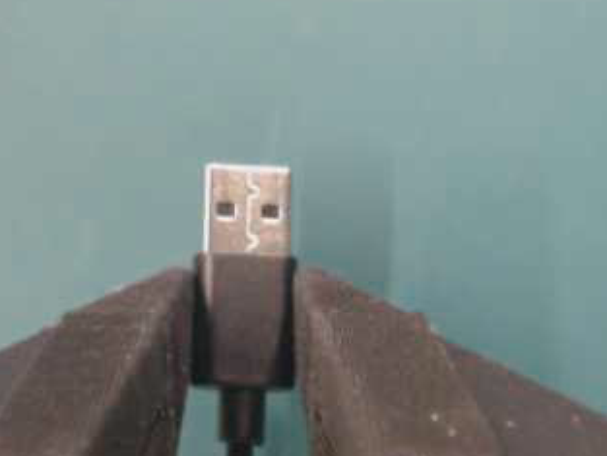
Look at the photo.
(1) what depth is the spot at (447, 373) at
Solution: Its depth is about 0.105 m.
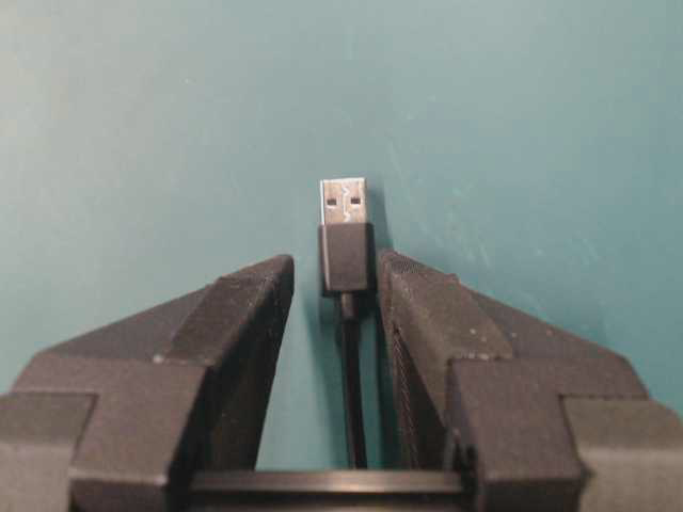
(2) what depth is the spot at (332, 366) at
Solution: Its depth is about 0.160 m.
